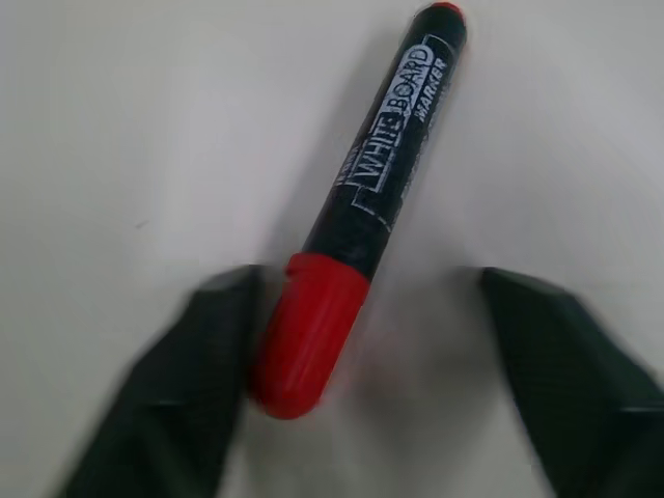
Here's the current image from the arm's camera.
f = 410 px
Q1. Estimate how far from the lens the point at (x=426, y=165) is. Give it in inches.
A1. 4.4

Q2. Estimate how far from the lens the point at (x=418, y=178) is. Give it in inches.
A2. 4.3

Q3. Estimate how far from the lens the red marker located at (x=358, y=208) is. Give it in inches.
A3. 3.5

Q4. Estimate how far from the lens the point at (x=466, y=344) is. Give it in inches.
A4. 3.8

Q5. Estimate how far from the lens the point at (x=384, y=238) is. Give it in inches.
A5. 3.6

Q6. Estimate how far from the lens the point at (x=260, y=297) is. Give it in inches.
A6. 3.8

Q7. Is the point at (x=476, y=314) less than 2.6 inches out from the lens?
A7. no

Q8. Are the camera and the point at (x=222, y=476) separated by more than 2 inches?
A8. yes

